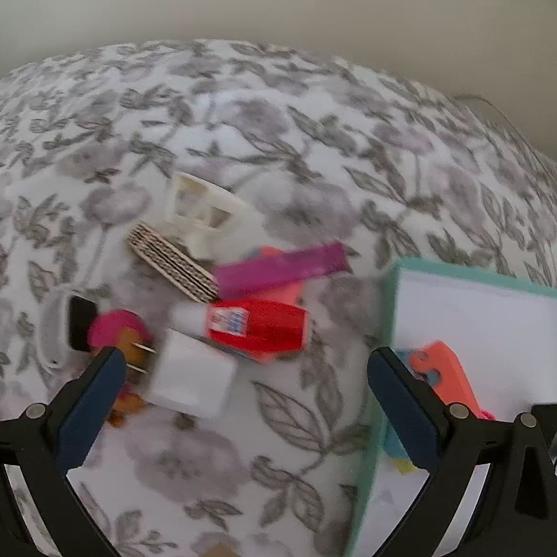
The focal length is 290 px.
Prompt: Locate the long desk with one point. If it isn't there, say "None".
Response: None

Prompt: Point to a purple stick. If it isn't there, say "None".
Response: <279, 267>

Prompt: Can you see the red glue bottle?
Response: yes

